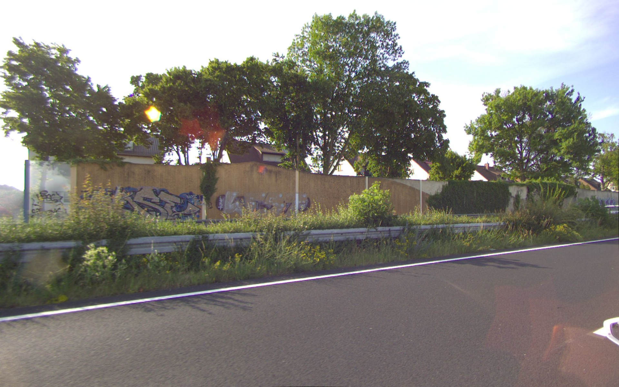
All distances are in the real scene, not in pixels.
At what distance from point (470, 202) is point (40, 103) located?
3311cm

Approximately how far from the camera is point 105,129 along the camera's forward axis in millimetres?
19280

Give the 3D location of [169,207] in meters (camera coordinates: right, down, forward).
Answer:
(-7.76, 0.64, 17.32)

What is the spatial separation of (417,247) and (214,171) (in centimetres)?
1350

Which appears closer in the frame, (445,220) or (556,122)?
(445,220)

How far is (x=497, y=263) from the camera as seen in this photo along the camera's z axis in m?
7.15

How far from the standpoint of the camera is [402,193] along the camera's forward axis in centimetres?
2633

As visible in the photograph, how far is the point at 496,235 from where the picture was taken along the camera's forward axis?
34.2 feet

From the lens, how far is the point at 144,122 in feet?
71.5

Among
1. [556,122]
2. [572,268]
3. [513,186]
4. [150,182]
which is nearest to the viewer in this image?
[572,268]

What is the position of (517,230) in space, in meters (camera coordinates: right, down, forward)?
(7.61, 1.23, 11.74)

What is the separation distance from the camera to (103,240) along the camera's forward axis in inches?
219

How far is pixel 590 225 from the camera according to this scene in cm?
1456

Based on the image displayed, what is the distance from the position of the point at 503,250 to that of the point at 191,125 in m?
16.8

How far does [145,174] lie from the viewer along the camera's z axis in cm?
1672

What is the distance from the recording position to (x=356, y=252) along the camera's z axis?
773 cm

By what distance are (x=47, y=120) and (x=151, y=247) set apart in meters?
15.7

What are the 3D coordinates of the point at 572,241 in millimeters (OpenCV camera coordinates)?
(8889, 1503, 10849)

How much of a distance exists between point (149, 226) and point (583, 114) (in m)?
50.1

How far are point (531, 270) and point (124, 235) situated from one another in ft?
26.0

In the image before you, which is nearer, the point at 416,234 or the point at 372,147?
the point at 416,234

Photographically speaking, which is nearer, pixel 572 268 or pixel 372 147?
pixel 572 268

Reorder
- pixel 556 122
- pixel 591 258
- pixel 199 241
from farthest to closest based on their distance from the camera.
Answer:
pixel 556 122
pixel 591 258
pixel 199 241
